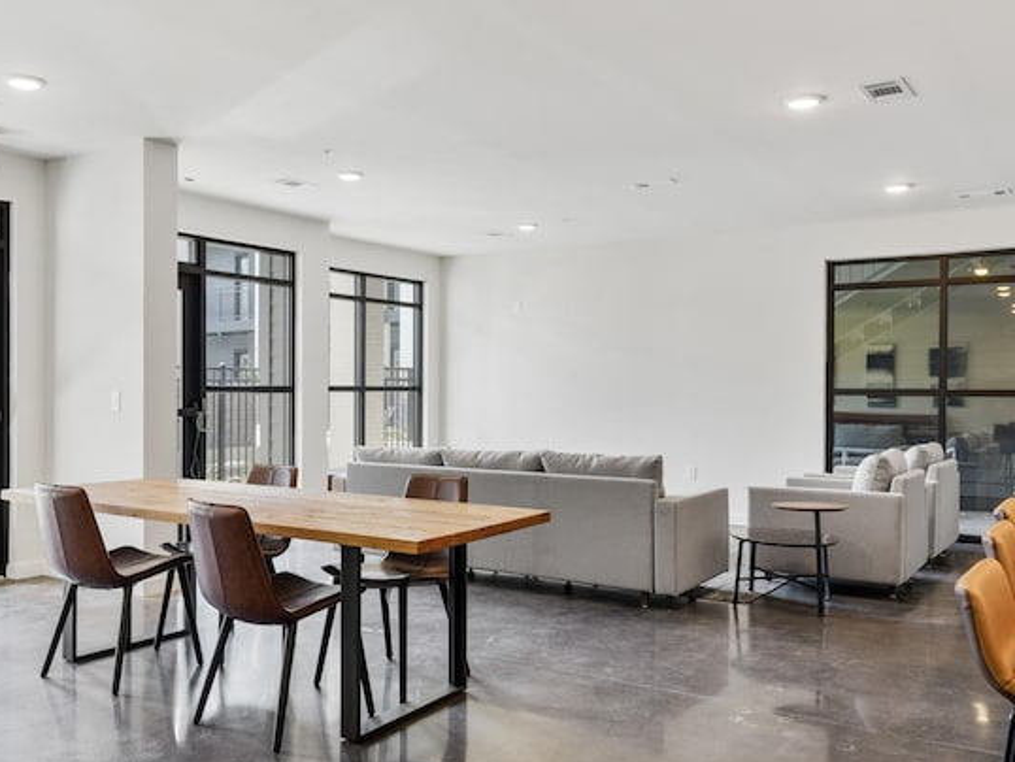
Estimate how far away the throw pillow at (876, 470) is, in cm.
565.2
